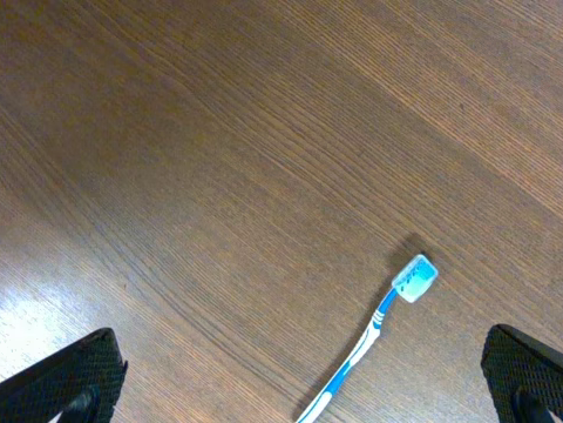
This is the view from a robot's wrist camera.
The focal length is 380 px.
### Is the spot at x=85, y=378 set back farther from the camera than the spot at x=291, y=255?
no

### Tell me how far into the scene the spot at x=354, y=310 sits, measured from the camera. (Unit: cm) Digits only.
32.9

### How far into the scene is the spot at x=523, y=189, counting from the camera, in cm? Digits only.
30.9

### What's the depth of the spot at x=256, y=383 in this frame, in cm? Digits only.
34.2

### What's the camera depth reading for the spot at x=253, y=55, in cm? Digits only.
34.4

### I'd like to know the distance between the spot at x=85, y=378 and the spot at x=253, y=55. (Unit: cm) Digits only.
31.5

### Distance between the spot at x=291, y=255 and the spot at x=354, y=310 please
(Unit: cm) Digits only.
7.3

